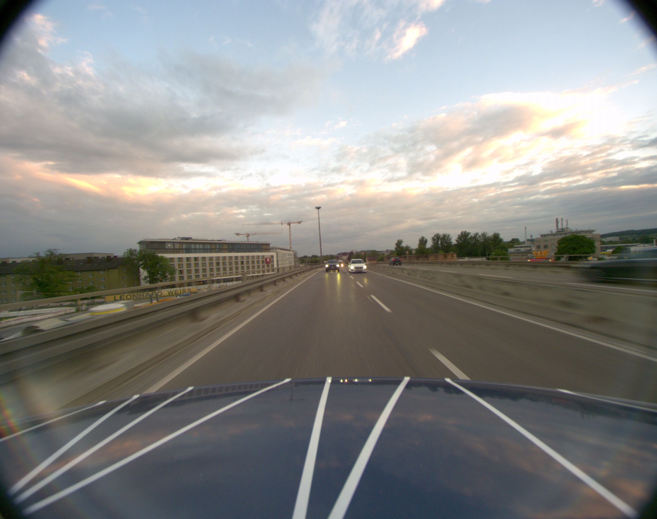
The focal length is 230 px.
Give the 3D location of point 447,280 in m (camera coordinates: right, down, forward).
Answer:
(5.79, 0.91, 11.32)

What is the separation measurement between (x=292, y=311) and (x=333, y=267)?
24.3 metres

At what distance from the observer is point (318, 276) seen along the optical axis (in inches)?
919

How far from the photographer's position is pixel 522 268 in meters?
18.4

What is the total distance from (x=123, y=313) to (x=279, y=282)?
19003mm

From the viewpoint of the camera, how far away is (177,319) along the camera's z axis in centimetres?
467

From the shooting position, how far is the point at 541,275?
14729 mm

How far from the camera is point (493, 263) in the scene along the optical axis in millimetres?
21545

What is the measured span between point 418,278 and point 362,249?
33.4 metres

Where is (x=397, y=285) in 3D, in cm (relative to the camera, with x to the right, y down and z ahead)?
(379, 133, 1301)

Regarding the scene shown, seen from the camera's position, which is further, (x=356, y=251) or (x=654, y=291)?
(x=356, y=251)

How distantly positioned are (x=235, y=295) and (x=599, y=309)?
29.9 feet

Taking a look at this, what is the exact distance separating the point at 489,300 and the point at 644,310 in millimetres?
3730

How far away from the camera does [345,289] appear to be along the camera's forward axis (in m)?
12.4

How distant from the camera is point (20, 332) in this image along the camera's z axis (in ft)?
126

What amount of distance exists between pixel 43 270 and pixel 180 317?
3871 inches

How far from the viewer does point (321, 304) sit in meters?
8.53

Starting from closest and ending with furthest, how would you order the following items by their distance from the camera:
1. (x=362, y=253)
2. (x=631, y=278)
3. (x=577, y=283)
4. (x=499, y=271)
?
(x=631, y=278), (x=577, y=283), (x=499, y=271), (x=362, y=253)

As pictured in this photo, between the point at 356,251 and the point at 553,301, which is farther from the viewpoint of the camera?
the point at 356,251

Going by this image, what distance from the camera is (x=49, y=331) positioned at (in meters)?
34.8

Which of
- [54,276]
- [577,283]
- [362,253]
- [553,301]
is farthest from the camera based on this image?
[54,276]

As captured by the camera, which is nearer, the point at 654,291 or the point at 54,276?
the point at 654,291

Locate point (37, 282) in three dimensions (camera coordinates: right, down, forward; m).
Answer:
(-82.30, 5.82, 64.91)
